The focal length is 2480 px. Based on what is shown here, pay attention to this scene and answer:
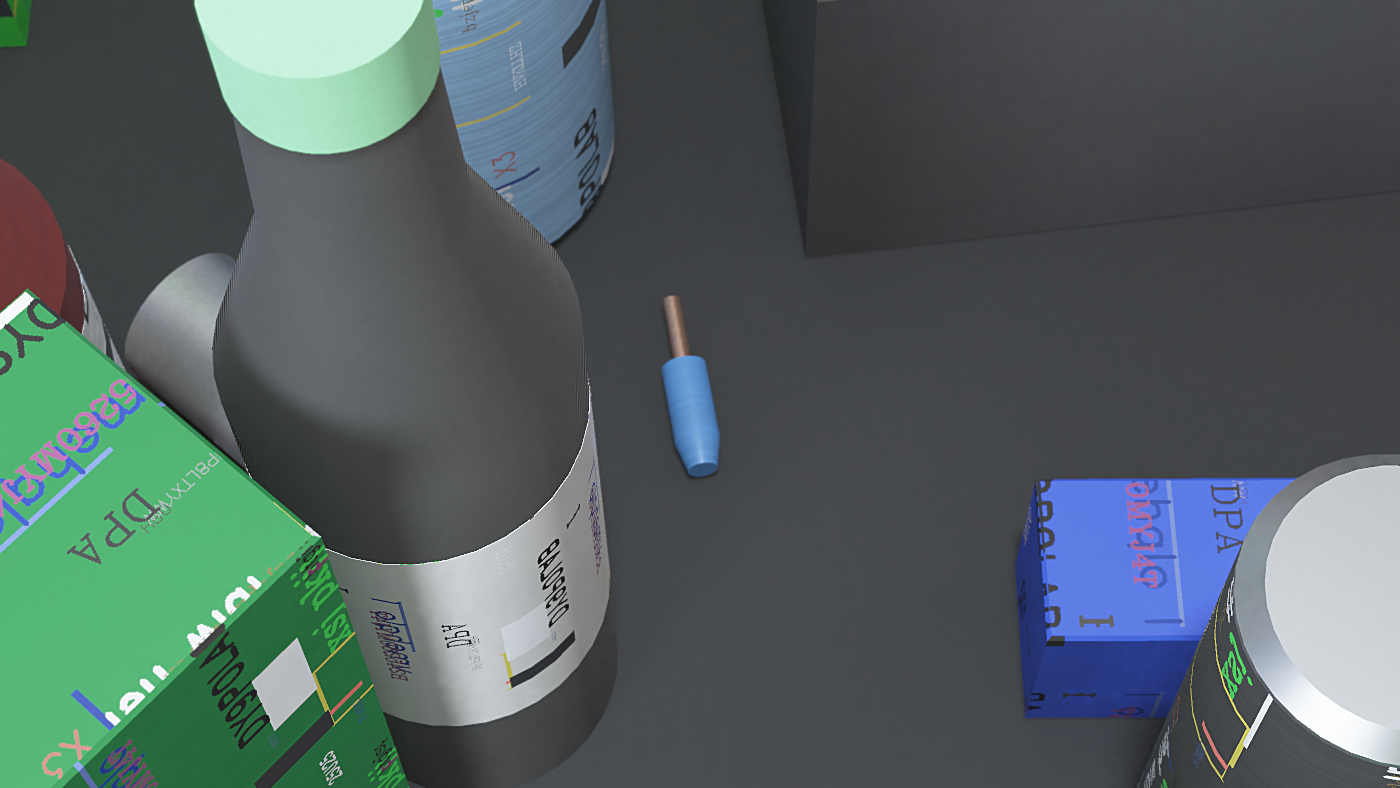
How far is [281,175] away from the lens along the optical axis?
336 mm

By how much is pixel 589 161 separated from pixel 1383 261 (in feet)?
0.60

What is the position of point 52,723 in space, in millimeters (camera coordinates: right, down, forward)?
(-91, 46, 347)

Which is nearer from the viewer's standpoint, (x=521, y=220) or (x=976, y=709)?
(x=521, y=220)

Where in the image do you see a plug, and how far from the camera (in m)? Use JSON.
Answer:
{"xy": [689, 398], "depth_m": 0.541}

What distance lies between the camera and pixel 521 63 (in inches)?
19.74

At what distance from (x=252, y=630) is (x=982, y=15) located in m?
0.21

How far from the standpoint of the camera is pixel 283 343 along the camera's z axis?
37.1 cm

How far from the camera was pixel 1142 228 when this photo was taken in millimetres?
571

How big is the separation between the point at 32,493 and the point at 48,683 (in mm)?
30

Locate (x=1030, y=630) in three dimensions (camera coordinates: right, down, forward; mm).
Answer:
(67, 48, 504)

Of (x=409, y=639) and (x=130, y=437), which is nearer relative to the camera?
(x=130, y=437)

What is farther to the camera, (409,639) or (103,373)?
(409,639)

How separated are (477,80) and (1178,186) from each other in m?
0.17

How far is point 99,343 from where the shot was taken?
1.564 ft

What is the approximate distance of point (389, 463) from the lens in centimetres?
38.2

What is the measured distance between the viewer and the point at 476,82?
49.9 centimetres

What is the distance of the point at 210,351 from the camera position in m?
0.52
